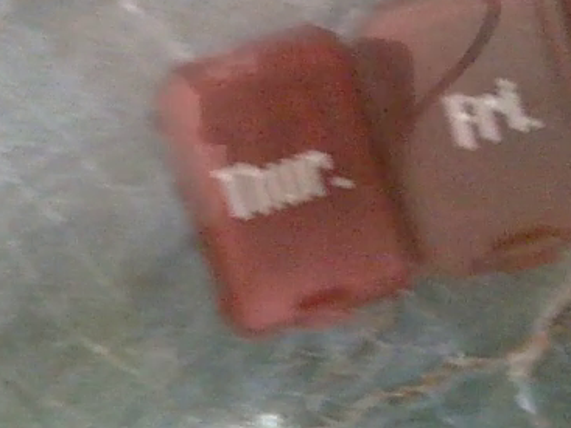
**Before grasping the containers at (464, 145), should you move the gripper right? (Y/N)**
Y

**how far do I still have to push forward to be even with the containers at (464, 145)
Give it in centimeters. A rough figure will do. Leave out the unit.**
1

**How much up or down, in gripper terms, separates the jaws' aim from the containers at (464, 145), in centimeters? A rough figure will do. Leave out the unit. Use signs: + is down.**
-3

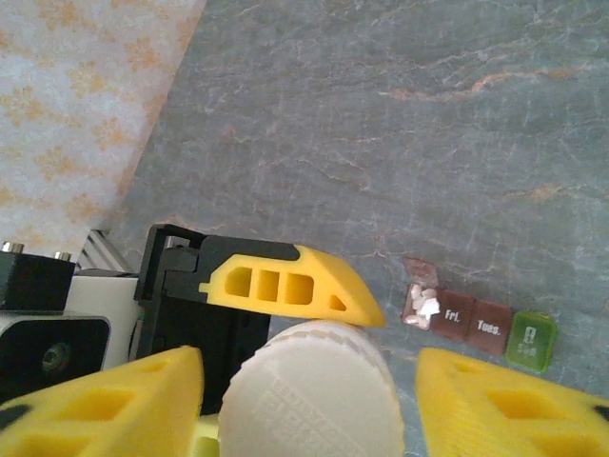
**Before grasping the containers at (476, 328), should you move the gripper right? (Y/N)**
Y

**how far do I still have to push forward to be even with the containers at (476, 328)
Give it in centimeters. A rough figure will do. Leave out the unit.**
16

